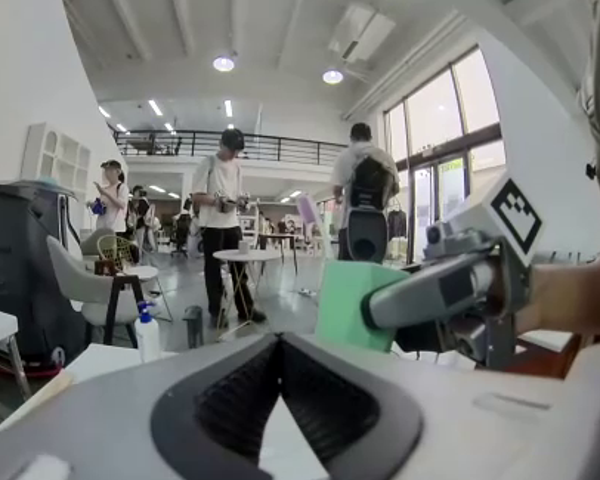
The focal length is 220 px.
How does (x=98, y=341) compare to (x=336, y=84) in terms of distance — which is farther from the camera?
(x=336, y=84)

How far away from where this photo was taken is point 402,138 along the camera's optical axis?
5.22m

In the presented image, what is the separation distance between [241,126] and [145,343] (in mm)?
6674

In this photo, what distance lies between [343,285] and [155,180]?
23.816ft

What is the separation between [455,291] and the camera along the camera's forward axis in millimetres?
128

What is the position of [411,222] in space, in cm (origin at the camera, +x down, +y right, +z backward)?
(-40.3, 268.7, -515.0)

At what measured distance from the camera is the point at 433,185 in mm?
4550

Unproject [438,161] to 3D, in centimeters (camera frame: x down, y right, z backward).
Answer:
(-166.1, 305.6, -439.0)

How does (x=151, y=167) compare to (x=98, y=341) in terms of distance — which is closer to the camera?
(x=98, y=341)

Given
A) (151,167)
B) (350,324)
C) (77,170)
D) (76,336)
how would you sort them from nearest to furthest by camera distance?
(350,324), (76,336), (77,170), (151,167)

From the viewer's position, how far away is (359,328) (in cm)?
13.8

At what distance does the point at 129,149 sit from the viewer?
17.078 feet

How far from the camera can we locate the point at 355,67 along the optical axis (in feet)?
16.06

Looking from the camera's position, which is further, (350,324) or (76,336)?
(76,336)

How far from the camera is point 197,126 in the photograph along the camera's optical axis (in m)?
5.68

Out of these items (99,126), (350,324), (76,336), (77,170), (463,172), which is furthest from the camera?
(463,172)

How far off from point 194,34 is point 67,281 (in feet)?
21.07

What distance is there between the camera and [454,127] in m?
3.83

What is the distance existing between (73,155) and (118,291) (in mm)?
2688

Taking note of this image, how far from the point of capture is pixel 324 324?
0.504ft

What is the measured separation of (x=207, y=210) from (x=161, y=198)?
18.733 feet

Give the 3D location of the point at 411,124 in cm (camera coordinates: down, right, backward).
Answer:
(-280.0, 282.7, -491.3)

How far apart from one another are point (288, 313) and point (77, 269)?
1928 millimetres
